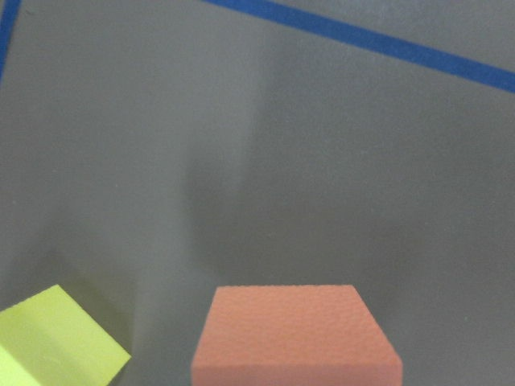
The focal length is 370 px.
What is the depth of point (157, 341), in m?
0.221
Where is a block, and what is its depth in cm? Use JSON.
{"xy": [285, 335], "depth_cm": 9.7}
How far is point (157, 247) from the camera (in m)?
0.217
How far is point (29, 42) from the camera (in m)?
0.217
